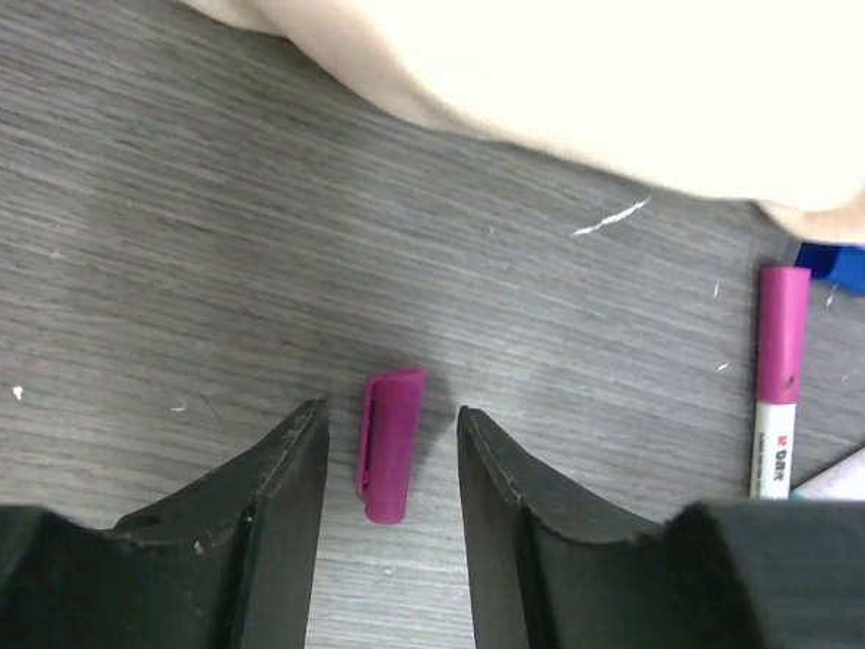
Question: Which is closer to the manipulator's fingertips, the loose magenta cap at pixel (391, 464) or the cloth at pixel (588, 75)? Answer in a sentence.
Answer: The loose magenta cap sits closer.

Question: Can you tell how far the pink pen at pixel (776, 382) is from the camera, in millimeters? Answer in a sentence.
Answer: It's about 171 mm away.

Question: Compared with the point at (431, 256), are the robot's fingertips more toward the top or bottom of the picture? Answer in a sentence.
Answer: The robot's fingertips are closer to the bottom edge than the point at (431, 256).

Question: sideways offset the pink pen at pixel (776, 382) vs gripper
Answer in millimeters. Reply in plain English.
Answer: For the pink pen at pixel (776, 382): 116 mm to the right.

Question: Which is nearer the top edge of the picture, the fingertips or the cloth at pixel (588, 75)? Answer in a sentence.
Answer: The cloth at pixel (588, 75) is closer to the top edge than the fingertips.

